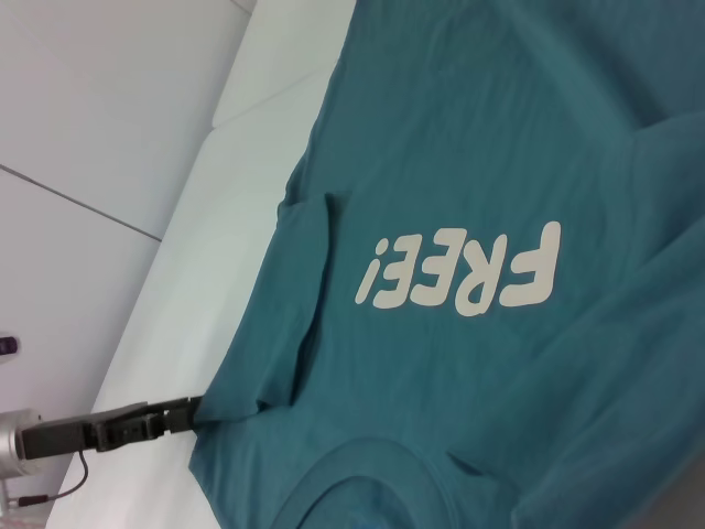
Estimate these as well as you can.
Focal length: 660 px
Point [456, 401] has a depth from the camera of 370 mm.
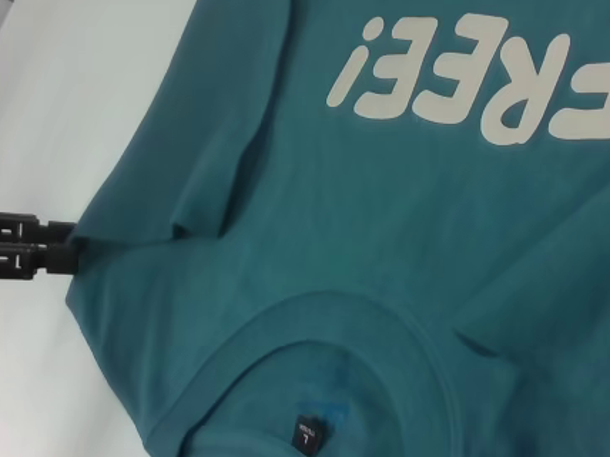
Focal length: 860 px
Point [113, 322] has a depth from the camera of 524 mm.
